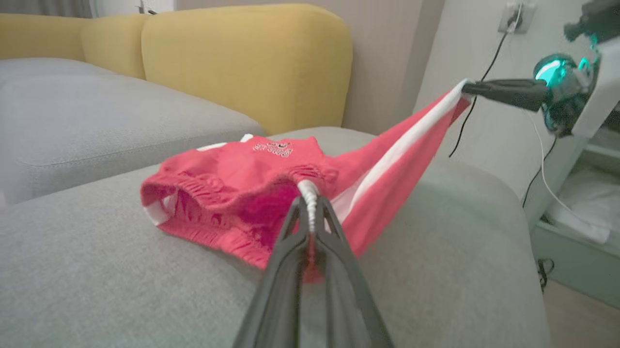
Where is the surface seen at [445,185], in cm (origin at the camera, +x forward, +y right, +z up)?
(37.7, 21.8, -0.2)

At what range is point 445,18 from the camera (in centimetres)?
88.0

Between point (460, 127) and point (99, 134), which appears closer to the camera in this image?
point (99, 134)

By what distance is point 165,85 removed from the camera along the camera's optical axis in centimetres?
116.8

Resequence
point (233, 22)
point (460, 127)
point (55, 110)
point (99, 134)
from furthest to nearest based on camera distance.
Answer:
1. point (460, 127)
2. point (233, 22)
3. point (55, 110)
4. point (99, 134)

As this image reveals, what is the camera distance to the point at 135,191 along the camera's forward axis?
25.3 cm

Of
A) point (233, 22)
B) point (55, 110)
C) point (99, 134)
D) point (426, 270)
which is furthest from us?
point (233, 22)

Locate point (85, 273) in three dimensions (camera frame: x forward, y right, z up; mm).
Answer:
(154, -154, -61)

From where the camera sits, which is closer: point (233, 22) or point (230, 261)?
point (230, 261)

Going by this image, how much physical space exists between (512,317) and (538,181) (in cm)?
86.7

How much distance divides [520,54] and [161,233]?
3.744 feet

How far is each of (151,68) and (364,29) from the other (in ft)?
3.653

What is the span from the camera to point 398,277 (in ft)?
0.633

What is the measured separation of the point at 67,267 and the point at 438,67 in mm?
1178

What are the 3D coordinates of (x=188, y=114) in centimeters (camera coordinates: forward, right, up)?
(63.3, -32.8, 18.9)

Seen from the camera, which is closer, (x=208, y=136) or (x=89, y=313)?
(x=89, y=313)

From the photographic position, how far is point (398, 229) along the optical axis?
24.7cm

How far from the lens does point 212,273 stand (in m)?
0.167

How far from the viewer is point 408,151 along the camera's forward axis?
17.4 centimetres

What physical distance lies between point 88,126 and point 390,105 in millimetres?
861

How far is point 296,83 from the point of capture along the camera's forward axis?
2.300ft

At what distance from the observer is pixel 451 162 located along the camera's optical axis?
491 millimetres

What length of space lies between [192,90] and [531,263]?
1196 mm
